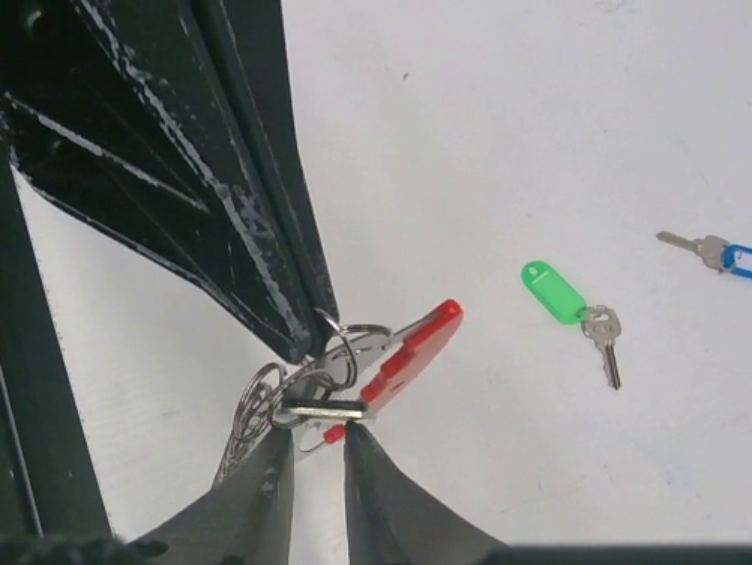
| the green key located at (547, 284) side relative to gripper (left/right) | right |
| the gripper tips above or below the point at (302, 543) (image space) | above |
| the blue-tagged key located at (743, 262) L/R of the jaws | right |
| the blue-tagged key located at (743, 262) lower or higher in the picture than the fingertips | higher |
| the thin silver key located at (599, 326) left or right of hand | right |
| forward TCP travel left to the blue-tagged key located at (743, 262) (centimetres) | 22 |
